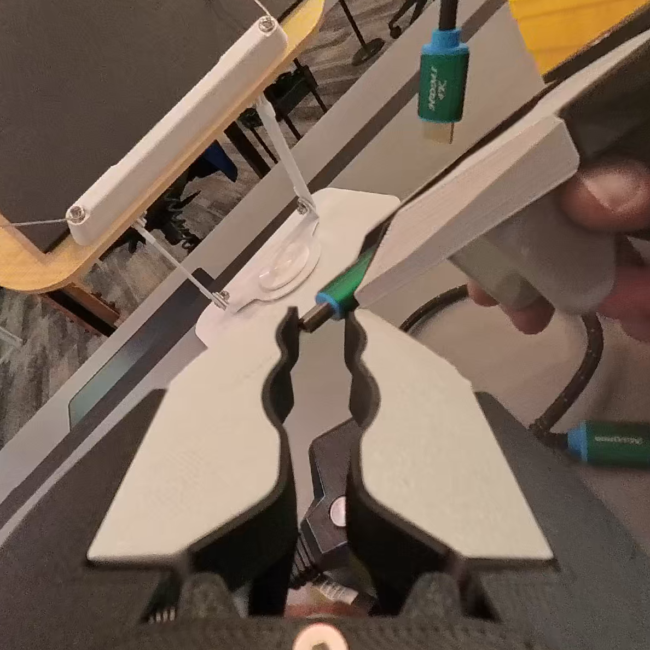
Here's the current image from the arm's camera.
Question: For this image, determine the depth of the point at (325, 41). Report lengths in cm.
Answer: 401.1 cm

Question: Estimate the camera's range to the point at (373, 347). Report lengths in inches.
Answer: 4.2 in

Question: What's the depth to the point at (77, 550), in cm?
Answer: 6.2 cm

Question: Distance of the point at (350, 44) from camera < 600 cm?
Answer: yes

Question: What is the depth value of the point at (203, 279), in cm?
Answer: 58.1 cm

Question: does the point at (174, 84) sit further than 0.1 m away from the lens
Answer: yes

